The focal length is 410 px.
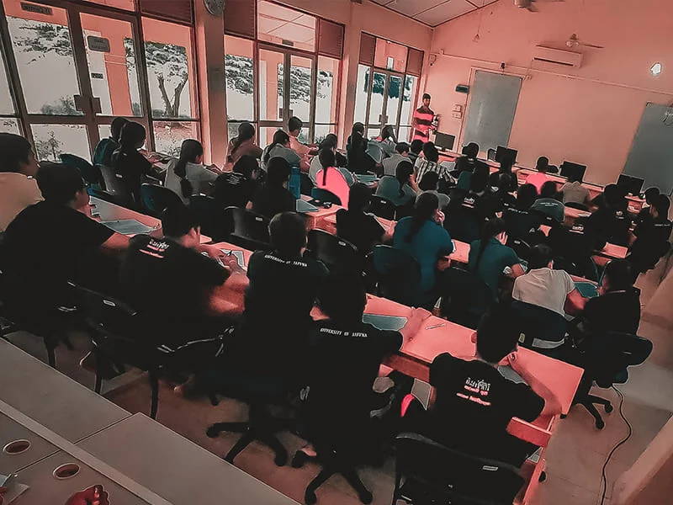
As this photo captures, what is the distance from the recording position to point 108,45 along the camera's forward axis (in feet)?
16.3

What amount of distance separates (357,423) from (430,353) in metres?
0.48

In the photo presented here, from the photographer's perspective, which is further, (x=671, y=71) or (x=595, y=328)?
(x=671, y=71)

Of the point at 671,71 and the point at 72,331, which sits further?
the point at 671,71

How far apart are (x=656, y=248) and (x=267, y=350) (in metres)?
4.83

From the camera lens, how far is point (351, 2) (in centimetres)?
774

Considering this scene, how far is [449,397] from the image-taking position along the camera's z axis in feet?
4.88

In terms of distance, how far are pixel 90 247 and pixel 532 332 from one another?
2.57m

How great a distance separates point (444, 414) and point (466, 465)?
185 millimetres

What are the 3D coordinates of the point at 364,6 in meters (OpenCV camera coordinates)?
(0.55, -4.77, 8.04)

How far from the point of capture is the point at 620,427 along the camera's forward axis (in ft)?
8.98

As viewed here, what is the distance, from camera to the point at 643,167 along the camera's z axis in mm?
8695

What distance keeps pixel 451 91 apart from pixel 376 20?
297 centimetres

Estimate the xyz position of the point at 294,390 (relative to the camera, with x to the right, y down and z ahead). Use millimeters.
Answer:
(-216, 703, 2107)

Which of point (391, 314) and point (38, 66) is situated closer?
point (391, 314)

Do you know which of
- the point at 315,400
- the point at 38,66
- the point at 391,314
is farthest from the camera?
the point at 38,66

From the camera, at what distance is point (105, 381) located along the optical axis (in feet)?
8.43

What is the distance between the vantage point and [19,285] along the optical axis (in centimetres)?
221

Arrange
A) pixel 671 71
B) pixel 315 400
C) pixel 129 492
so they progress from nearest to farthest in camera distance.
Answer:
pixel 129 492, pixel 315 400, pixel 671 71

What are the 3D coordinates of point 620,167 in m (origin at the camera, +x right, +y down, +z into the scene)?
(6.13, -1.84, 8.96)

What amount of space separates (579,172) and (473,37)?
4.85 meters

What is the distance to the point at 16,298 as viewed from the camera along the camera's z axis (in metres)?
2.25

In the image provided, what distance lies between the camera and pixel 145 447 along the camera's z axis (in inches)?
49.0
